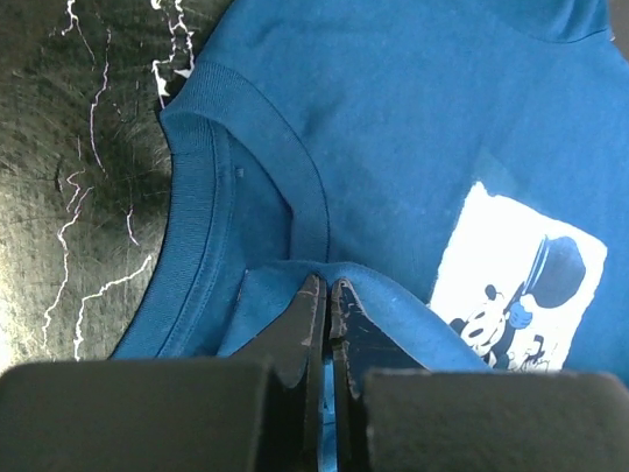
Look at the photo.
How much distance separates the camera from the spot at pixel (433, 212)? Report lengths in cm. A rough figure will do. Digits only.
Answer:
26
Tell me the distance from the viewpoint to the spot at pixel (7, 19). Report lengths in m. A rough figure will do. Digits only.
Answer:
0.16
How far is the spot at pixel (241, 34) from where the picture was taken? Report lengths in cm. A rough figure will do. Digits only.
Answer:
19
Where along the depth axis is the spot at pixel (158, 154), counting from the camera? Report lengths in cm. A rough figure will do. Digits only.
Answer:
19
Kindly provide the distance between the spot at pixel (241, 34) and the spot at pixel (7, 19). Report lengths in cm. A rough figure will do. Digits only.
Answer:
8
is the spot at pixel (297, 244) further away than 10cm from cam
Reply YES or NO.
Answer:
YES.
